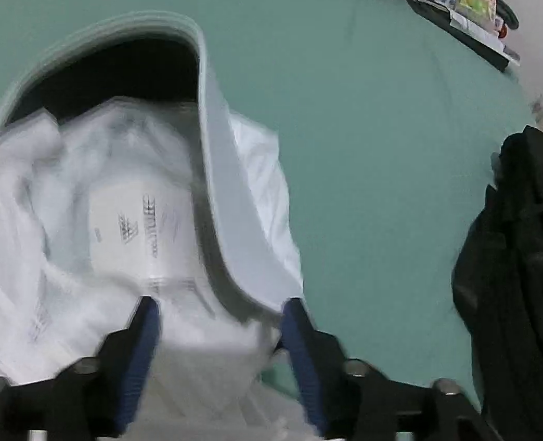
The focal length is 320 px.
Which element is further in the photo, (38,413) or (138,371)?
(138,371)

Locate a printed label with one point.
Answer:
(140, 225)

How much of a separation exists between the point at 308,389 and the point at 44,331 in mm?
189

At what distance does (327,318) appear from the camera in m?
0.258

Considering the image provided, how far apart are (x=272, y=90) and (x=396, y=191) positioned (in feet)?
0.630

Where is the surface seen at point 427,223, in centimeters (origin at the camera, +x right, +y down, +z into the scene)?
(18.5, 0.2, 34.7)

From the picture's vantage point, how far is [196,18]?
0.423 metres

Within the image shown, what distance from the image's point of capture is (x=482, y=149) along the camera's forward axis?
0.491m

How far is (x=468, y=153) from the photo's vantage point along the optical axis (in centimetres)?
46.0

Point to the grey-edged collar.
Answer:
[218, 172]

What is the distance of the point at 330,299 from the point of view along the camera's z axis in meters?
0.266

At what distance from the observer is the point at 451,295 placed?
0.310 metres

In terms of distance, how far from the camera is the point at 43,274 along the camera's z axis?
184 mm

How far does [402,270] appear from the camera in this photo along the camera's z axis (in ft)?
0.994

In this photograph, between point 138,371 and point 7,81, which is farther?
point 7,81

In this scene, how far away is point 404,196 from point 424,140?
0.443 feet

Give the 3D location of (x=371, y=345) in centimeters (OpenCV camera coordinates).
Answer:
(9.0, 10.7, 25.6)

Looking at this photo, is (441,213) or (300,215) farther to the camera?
(441,213)

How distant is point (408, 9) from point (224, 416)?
1.133m
